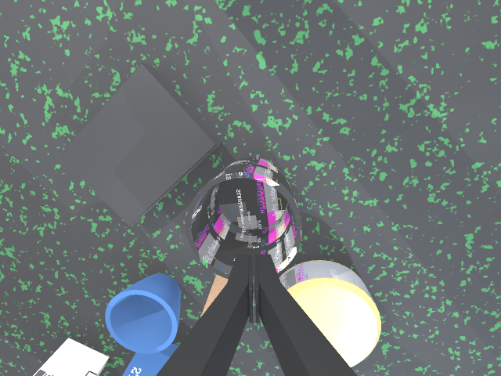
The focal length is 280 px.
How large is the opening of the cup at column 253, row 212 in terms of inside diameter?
Roughly 2.4 inches
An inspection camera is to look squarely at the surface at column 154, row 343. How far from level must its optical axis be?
Roughly 11 degrees
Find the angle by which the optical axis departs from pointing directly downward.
Roughly 15 degrees
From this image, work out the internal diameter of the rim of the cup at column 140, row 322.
Roughly 1.9 inches
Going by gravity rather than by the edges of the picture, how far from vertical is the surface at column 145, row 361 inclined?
Roughly 0 degrees
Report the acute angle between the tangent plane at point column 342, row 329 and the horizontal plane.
Roughly 0 degrees
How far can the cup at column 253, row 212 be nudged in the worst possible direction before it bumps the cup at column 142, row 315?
Roughly 2.5 inches
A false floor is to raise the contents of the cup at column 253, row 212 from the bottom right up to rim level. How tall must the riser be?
Roughly 2.7 inches
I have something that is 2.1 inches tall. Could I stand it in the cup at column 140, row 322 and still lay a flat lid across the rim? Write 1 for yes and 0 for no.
0
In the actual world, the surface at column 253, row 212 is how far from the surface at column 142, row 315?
Roughly 5.3 inches
